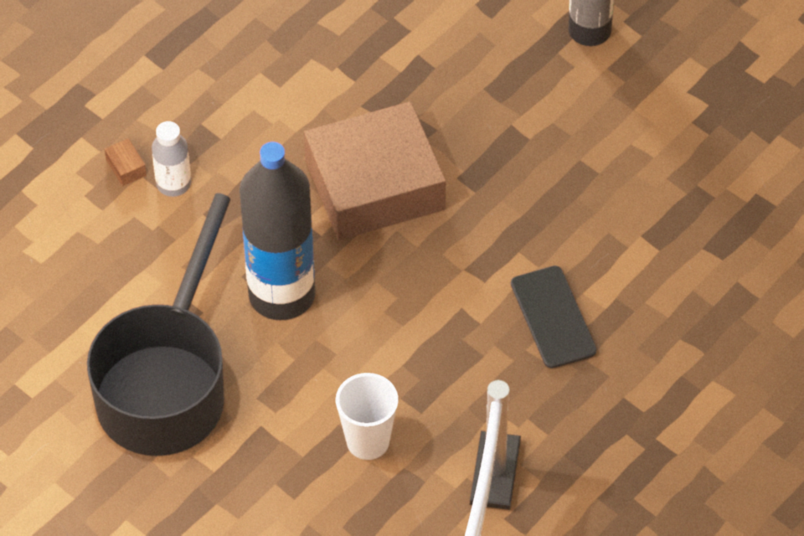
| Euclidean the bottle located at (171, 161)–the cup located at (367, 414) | 1.5 ft |
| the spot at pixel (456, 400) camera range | 13.2 ft |
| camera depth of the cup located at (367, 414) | 13.1 ft |
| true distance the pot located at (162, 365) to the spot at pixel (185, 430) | 0.4 ft |
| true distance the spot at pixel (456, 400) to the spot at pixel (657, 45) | 2.1 ft |
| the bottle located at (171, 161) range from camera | 13.6 ft |
